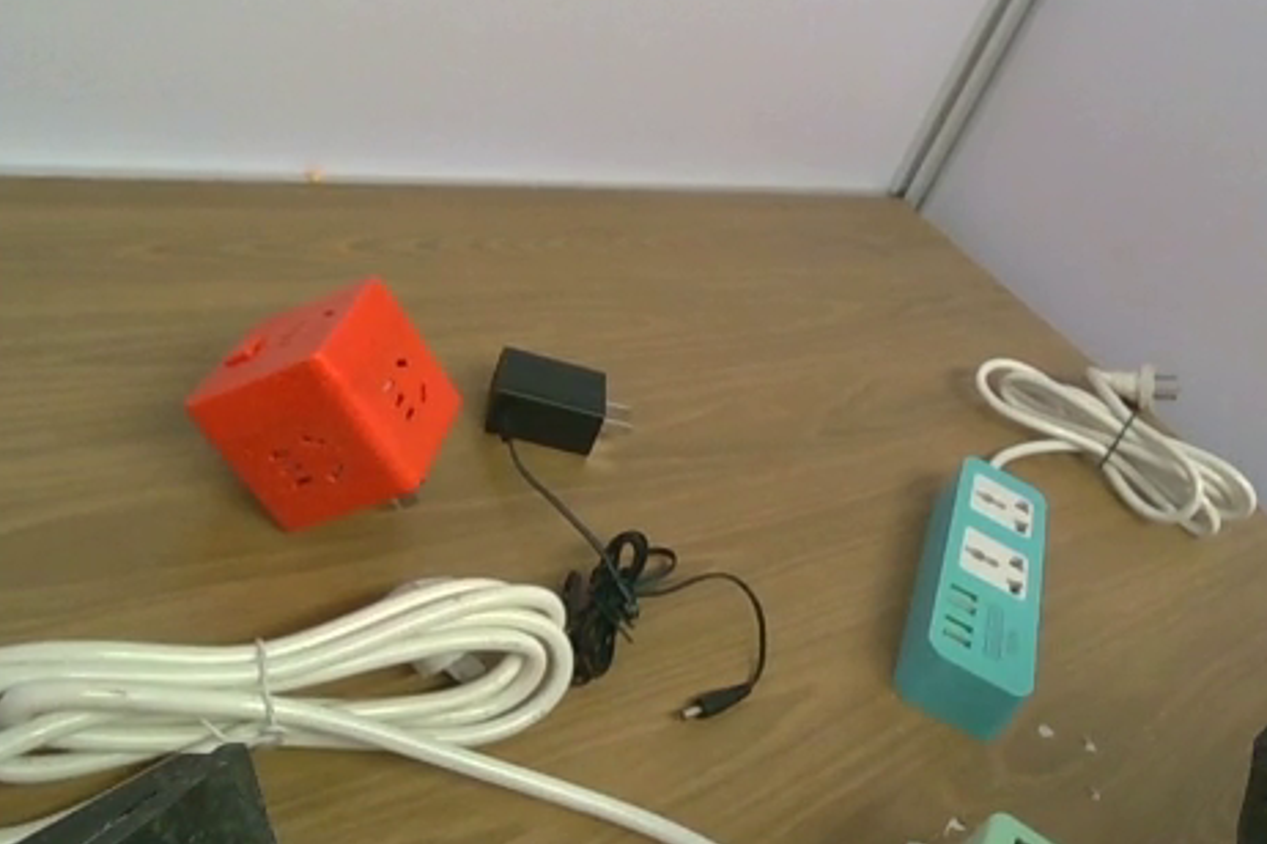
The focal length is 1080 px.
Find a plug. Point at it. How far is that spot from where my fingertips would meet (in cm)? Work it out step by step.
Where the fingertips would meet: pixel (753, 813), depth: about 9.5 cm
Plug: pixel (544, 401), depth: about 46.5 cm
Forward = object depth - fingertip depth = 46.5 - 9.5 = 37.0 cm
Right of the fingertips: about -8.7 cm
Down from the fingertips: about -4.6 cm
Total distance = sqrt(forward^2 + right^2 + down^2) = sqrt(37.0^2 + (-8.7)^2 + (-4.6)^2) = 38.3 cm
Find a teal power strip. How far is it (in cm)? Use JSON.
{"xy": [972, 648], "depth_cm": 44.2}
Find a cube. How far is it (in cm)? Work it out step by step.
Position in the image: (330, 409)
Edges: (239, 473), (426, 348)
Apparent size = sqrt((426 - 239)^2 + (473 - 348)^2) = 225 px
Real size: about 7.7 cm
Distance from the camera = focal length * real size / apparent size = 1080 * 7.7 / 225 = 37.0 cm
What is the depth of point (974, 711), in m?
0.44
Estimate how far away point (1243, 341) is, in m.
0.77
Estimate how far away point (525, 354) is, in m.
0.48
